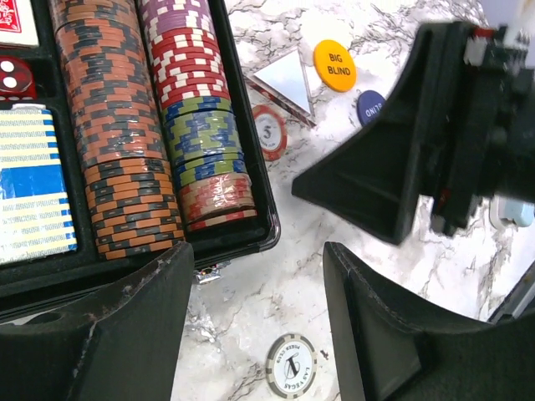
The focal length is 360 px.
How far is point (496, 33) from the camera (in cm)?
14.9
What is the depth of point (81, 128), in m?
0.16
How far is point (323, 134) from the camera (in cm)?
30.0
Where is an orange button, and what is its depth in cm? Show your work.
Pixel: (334, 64)
Endpoints: (319, 42), (350, 88)
Span in pixels = sqrt((350 - 319)^2 + (88 - 42)^2) = 55 px
Physical span: about 4.8 cm
Depth = focal length * physical span / span in pixels = 360 * 4.8 / 55 = 31.4 cm
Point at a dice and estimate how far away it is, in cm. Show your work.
Pixel: (7, 70)
Endpoints: (8, 57), (10, 99)
Span in pixels = sqrt((10 - 8)^2 + (99 - 57)^2) = 42 px
Physical span: about 1.8 cm
Depth = focal length * physical span / span in pixels = 360 * 1.8 / 42 = 15.4 cm
